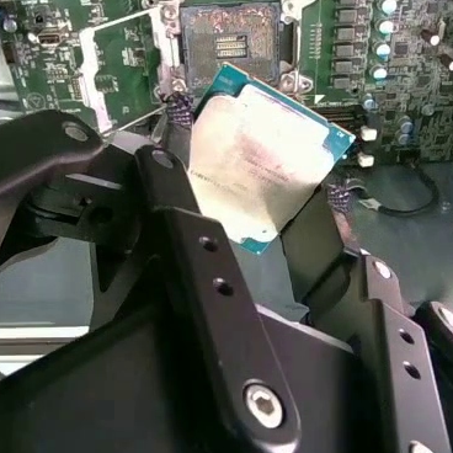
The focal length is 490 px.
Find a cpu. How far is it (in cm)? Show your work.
Location: (265, 171)
Opposite edges: (192, 128), (310, 197)
Size in pixels = √((310 - 192)² + (197 - 128)²) = 137 px
True size ≈ 4.2 cm
Distance from the camera = focal length · true size / size in pixels = 490 · 4.2 / 137 = 15.0 cm
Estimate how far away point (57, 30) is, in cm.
29.7
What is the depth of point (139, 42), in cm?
30.2
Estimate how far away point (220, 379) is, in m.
0.06
